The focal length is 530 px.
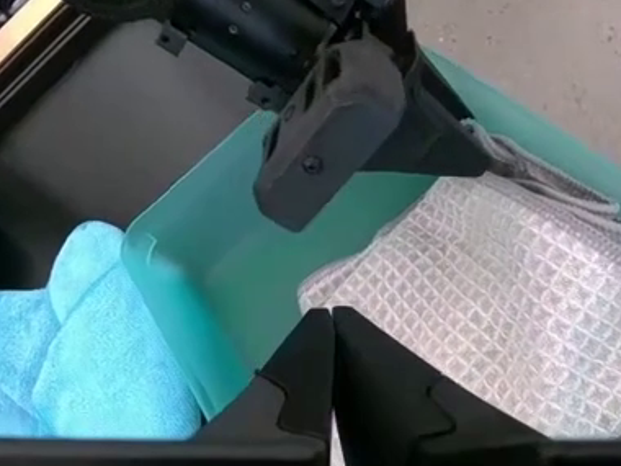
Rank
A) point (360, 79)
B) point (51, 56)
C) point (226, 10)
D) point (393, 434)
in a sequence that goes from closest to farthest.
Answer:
point (393, 434), point (360, 79), point (226, 10), point (51, 56)

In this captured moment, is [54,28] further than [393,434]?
Yes

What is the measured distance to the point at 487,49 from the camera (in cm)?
136.5

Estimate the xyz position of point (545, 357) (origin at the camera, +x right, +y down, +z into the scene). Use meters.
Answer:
(0.089, 0.047, 0.206)

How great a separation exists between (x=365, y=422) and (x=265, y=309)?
227mm

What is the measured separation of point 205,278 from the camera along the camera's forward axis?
0.317m

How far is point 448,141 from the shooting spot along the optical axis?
226 mm

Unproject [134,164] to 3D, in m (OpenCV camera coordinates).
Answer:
(-0.142, -0.055, 0.420)

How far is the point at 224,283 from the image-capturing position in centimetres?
31.2

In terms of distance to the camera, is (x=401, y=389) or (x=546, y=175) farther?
(x=546, y=175)

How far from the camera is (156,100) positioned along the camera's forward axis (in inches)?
17.53

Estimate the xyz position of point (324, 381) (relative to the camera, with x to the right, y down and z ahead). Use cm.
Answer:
(0.2, 2.0, 7.1)

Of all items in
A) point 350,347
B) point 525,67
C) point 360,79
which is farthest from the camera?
point 525,67

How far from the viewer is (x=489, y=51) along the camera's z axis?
1.361m

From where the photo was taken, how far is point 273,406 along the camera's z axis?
0.064 meters

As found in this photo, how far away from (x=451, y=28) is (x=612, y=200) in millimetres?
1372

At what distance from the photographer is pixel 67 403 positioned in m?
0.304

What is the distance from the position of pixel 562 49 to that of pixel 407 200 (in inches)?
46.86

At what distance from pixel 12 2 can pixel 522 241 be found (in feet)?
6.876

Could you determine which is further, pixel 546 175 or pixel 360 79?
pixel 546 175

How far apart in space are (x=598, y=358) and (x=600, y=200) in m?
0.060

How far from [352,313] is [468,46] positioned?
1438mm

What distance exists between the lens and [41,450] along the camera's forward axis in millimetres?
33
